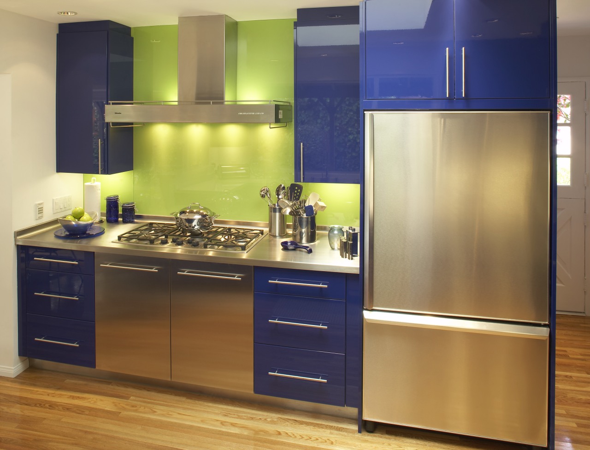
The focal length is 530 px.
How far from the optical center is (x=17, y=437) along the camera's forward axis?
2.76 m

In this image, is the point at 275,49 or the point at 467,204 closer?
the point at 467,204

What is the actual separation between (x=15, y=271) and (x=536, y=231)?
3040mm

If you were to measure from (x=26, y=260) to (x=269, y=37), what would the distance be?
6.93ft

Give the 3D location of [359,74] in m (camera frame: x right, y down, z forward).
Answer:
(0.36, -0.83, 2.93)

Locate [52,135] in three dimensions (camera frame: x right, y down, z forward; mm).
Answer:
(-1636, -601, 3555)

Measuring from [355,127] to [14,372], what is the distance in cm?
266

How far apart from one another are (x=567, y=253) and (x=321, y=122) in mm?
2714

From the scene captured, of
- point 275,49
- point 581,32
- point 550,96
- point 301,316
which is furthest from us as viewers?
point 581,32

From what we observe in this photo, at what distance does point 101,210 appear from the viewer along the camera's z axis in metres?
3.93

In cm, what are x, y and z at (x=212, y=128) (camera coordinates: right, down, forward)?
(-57, -66, 364)

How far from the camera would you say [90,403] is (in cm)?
311

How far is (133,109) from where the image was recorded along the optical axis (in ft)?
10.6

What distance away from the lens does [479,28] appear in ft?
8.13

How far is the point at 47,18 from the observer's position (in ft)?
11.1

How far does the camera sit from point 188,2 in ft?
9.91

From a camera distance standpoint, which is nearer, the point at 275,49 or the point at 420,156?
the point at 420,156

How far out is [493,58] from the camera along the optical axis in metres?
2.48

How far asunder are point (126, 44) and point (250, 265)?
1.87 metres

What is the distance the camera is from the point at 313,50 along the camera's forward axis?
10.3 ft

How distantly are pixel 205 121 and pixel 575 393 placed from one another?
9.13 ft

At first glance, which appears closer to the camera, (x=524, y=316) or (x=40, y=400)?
(x=524, y=316)

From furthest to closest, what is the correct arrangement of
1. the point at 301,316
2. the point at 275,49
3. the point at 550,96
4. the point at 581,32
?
the point at 581,32 > the point at 275,49 > the point at 301,316 > the point at 550,96
